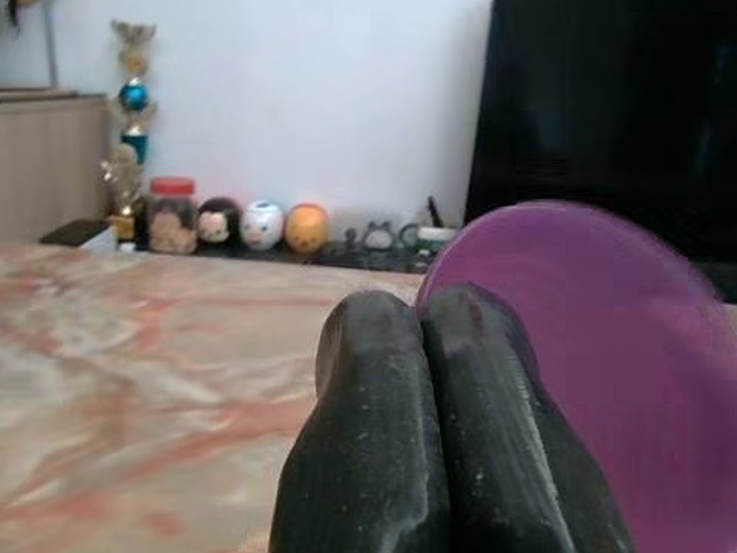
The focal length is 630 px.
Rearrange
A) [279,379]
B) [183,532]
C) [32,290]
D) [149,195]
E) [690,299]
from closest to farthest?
[690,299] < [183,532] < [279,379] < [32,290] < [149,195]

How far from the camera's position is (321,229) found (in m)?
1.46

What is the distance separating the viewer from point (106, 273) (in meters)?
0.79

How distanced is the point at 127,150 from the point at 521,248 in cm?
141.6

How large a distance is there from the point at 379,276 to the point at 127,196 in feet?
2.67

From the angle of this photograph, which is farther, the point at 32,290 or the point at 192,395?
the point at 32,290

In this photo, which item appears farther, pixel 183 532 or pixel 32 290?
pixel 32 290

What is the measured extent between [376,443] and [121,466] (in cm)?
39.9

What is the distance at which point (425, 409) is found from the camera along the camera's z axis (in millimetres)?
67

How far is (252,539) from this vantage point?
352 mm

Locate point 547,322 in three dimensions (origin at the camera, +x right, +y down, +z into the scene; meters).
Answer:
(0.041, 0.010, 0.140)

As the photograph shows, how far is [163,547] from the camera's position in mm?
341

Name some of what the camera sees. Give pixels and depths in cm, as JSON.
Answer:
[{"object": "purple bowl", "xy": [615, 373], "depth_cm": 13.8}]

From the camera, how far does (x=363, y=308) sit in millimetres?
92

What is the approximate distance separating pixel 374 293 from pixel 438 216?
1.42 m

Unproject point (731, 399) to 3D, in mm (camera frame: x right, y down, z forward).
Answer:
(72, 24, 122)

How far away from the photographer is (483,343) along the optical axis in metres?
0.08

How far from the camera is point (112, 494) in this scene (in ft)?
1.25
